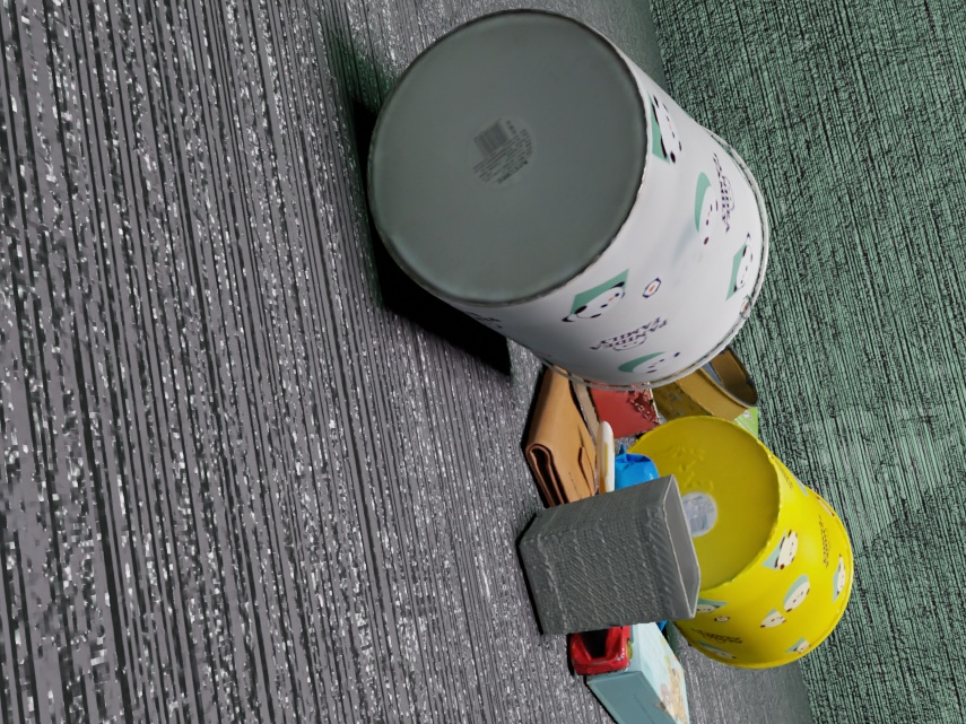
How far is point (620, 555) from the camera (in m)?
0.735
